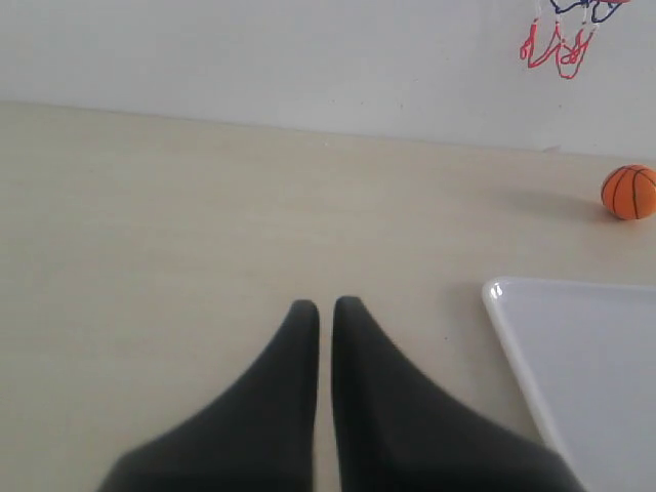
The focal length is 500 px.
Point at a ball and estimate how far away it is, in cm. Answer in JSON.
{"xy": [627, 191], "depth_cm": 53.5}
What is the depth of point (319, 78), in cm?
65.3
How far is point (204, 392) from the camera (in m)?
0.322
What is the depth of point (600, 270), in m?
0.477
